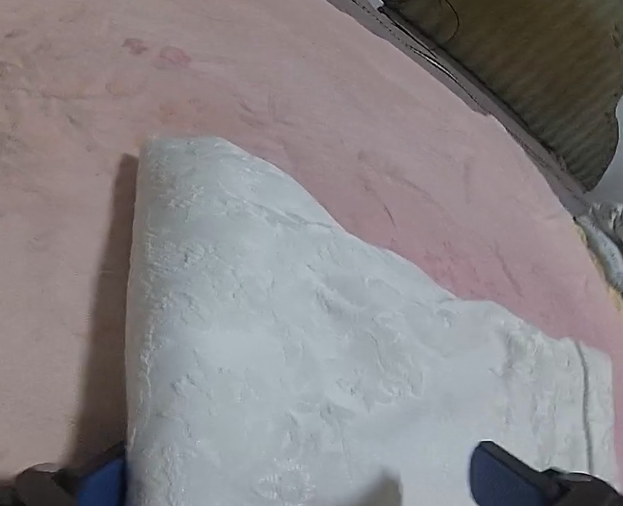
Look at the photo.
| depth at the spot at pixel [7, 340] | 135 millimetres. |
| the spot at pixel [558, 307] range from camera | 514 millimetres. |
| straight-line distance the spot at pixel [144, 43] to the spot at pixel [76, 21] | 47 millimetres. |
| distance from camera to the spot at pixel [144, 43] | 300 millimetres. |
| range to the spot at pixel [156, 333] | 138 millimetres. |
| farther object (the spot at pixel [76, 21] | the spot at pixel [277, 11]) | The spot at pixel [277, 11]. |
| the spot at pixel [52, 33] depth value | 245 millimetres. |
